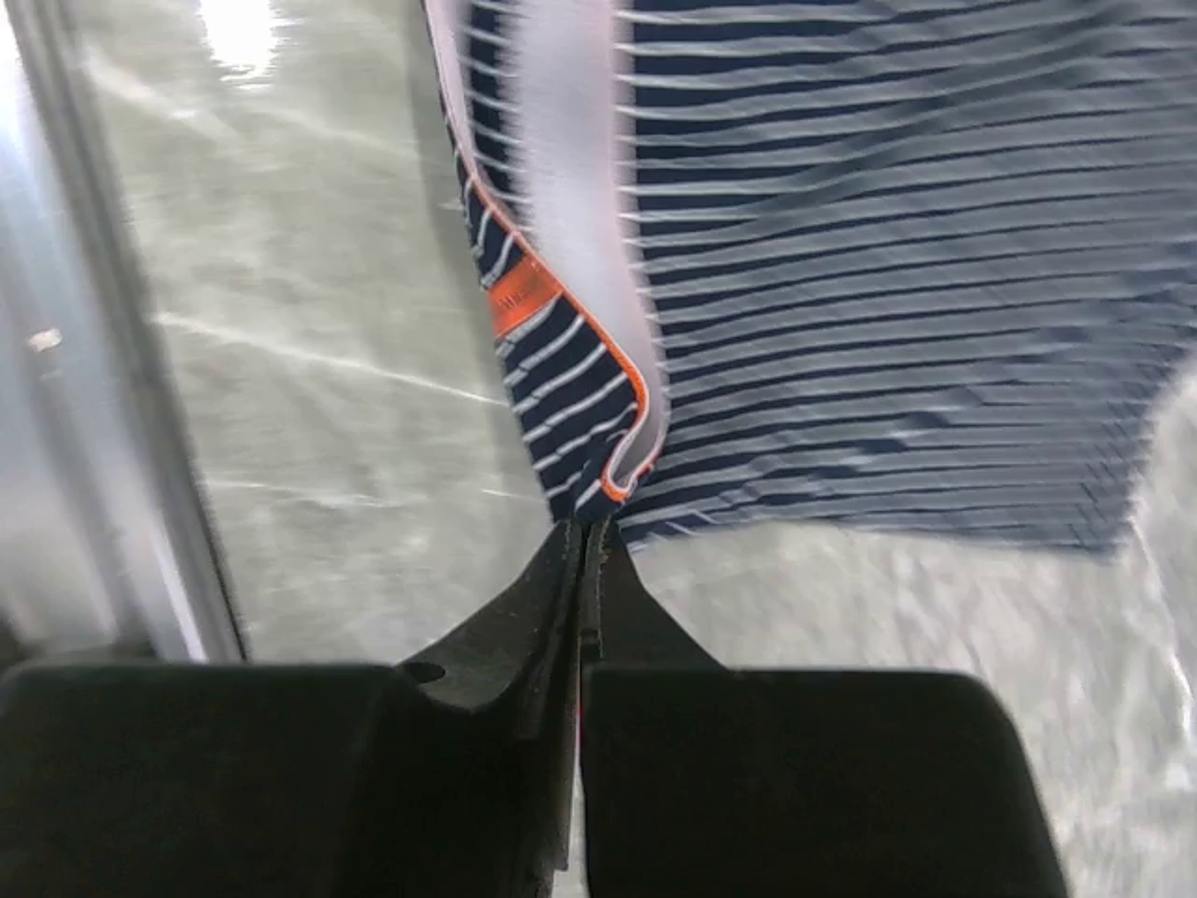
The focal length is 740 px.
Grasp planning: width of the orange tag? In cm, please.
Answer: 1.1 cm
Camera-to-underwear range?
a. 10.7 cm
b. 19.4 cm
Answer: b
Work out how far the orange tag is from the camera's viewpoint.
a. 17.4 cm
b. 11.3 cm
c. 26.8 cm
Answer: a
